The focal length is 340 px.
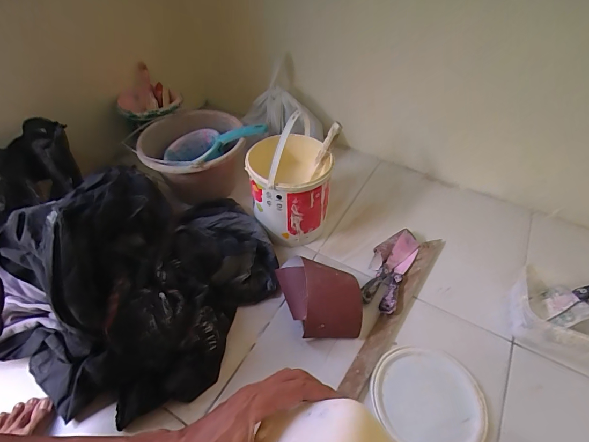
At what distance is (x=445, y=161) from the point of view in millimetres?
923

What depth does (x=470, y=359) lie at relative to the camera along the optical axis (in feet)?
1.99

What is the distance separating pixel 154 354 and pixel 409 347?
0.43 metres

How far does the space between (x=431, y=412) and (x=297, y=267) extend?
319 mm

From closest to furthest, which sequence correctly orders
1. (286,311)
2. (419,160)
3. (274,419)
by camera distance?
(274,419) < (286,311) < (419,160)

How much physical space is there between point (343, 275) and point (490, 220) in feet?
1.54

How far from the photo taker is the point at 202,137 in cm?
84.8

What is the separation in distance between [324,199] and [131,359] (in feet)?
1.47

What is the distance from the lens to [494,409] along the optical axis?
21.56 inches

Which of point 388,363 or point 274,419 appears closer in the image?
point 274,419

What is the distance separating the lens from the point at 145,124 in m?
0.86

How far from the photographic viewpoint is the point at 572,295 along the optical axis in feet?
2.02

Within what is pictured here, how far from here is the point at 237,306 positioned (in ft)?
2.20

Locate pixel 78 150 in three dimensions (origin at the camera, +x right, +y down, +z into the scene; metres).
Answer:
(-0.563, -0.182, 0.885)

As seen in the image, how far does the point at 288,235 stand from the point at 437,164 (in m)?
0.49

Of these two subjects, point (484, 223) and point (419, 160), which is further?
point (419, 160)

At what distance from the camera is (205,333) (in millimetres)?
575

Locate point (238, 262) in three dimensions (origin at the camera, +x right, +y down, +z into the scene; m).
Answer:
(-0.109, 0.082, 0.671)

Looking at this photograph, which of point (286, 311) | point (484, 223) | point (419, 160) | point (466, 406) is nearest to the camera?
point (466, 406)

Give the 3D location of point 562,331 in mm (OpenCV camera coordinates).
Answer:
(436, 180, 554)

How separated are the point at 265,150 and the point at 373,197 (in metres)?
0.32

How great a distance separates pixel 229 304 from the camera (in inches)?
26.27

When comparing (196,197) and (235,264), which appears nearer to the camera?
(235,264)
